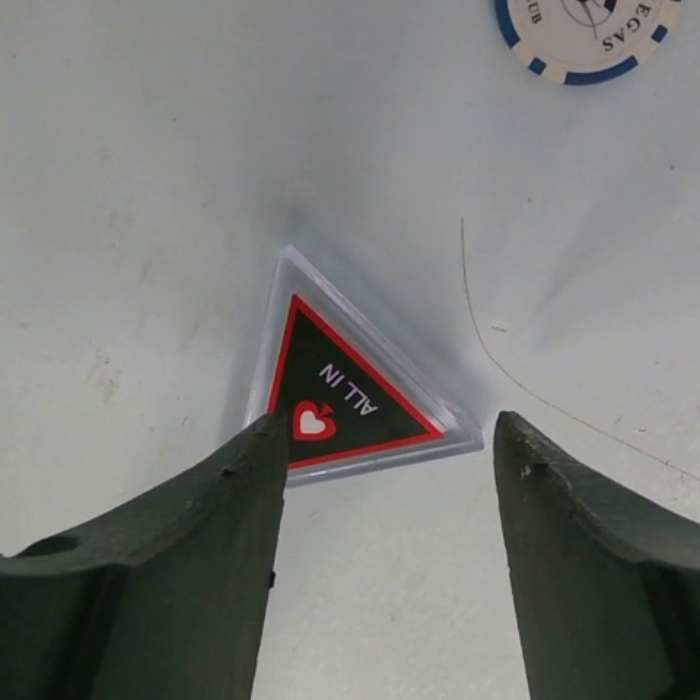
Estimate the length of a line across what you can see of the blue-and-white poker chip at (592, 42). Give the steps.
Real size ≈ 3.4 cm
Edges: (506, 42), (661, 42)
Apparent size = 661 - 506 = 155 px
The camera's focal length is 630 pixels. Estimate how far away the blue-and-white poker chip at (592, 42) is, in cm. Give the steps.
Depth = focal length · real size / apparent size = 630 · 3.4 / 155 = 13.8 cm
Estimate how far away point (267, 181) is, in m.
0.153
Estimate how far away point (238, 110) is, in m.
0.148
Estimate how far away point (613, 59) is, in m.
0.138
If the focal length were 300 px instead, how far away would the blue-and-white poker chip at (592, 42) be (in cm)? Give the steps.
Depth = focal length · real size / apparent size = 300 · 3.4 / 155 = 6.6 cm
